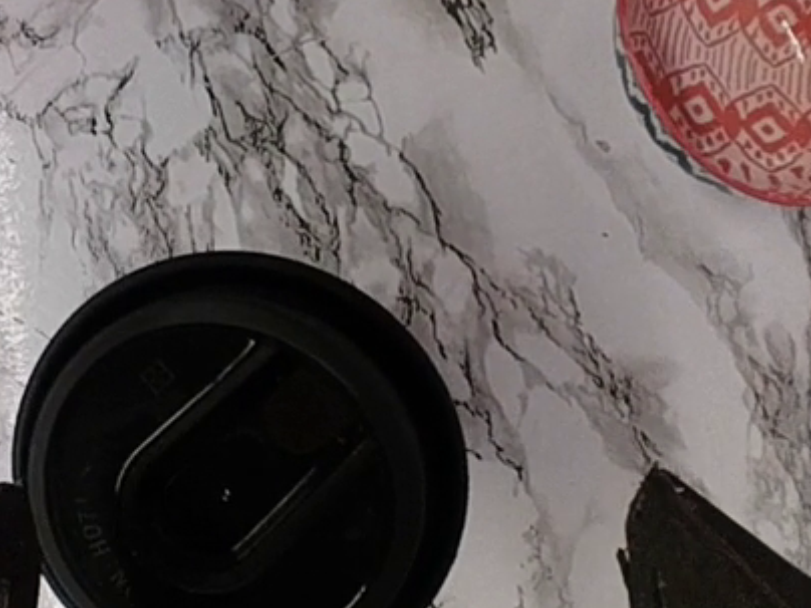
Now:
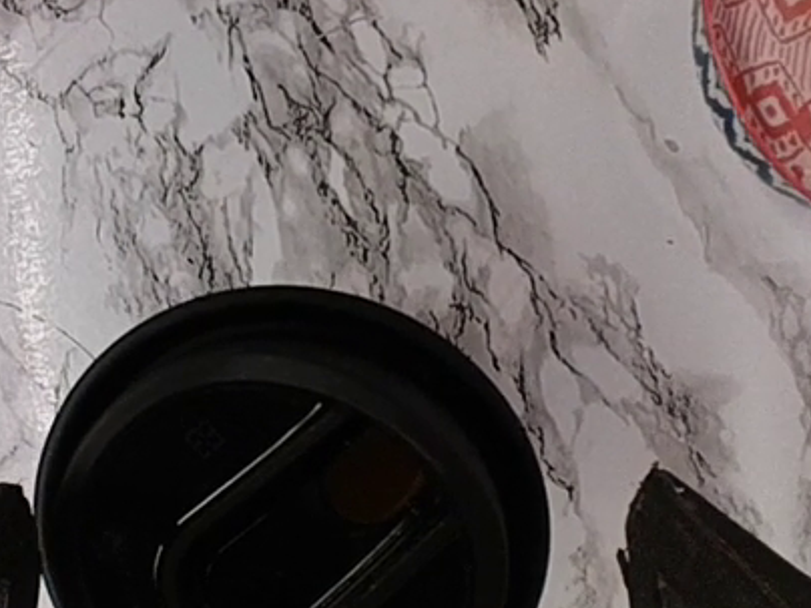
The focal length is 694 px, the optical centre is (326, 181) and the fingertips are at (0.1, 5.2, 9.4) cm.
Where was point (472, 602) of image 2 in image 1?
[393, 521]
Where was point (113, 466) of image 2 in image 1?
[80, 404]
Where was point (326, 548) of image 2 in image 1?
[264, 475]
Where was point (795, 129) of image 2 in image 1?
[723, 126]
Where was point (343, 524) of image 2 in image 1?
[280, 452]
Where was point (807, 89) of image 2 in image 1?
[734, 88]
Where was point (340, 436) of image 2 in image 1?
[272, 371]
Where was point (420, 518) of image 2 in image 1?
[346, 446]
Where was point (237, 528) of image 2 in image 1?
[187, 457]
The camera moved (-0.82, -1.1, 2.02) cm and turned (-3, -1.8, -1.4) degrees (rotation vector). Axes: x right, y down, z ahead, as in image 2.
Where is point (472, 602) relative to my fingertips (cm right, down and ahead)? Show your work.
In image 1: (393, 521)
Lens distortion: too large to triangulate
Depth by eye ≈ 8.7 cm
Right of the camera ≈ 2.1 cm
Down from the camera ≈ 6.2 cm
Offset = (right, down, depth) − fingertips = (2.1, 6.2, 8.7) − (0.1, 5.2, 9.4) = (2.0, 1.0, -0.7) cm
If I closed now, would that point be between the fingertips? maybe
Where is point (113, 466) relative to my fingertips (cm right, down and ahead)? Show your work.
In image 1: (80, 404)
Lens distortion: large, but it mostly cancels out here
Without the rotation = (80, 404) rotated by (3, 1.8, 1.4) degrees = (103, 357)
Shift in y = 357 − 466 = -109 px
Pixels from centre = 357 − 181 = 176 px
Depth = (focal length × move down − pixels from centre × move ahead) / shift = (694 × (-1.1) − 176 × 2.02) / (-109) = (-763.4 − 355.52) / (-109) = -1118.92 / (-109) = 10.3 cm
Right of the camera ≈ -3.5 cm
Down from the camera ≈ 4.6 cm
Offset = (right, down, depth) − fingertips = (-3.5, 4.6, 10.3) − (0.1, 5.2, 9.4) = (-3.6, -0.6, 0.9) cm
If I closed now, would that point be between the fingertips? maybe
